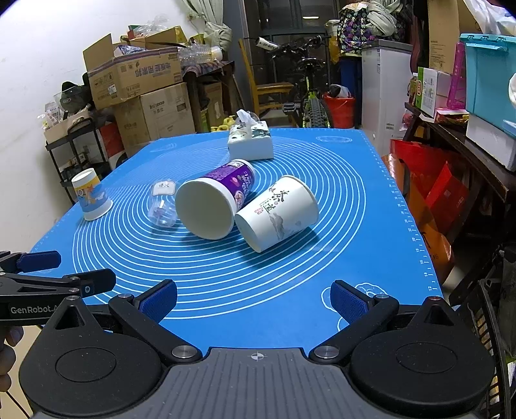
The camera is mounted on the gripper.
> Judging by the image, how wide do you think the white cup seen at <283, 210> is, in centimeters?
5.6 cm
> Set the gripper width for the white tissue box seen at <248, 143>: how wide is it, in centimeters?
About 8.7 cm.
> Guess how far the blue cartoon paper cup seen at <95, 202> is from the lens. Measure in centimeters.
Looks like 37.7 cm.
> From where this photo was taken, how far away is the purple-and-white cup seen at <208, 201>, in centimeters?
The camera is 27.4 cm from the purple-and-white cup seen at <208, 201>.
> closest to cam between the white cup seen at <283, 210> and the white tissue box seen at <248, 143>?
The white cup, it seems.
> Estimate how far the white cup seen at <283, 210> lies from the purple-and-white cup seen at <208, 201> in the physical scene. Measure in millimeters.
Estimated: 87 mm.
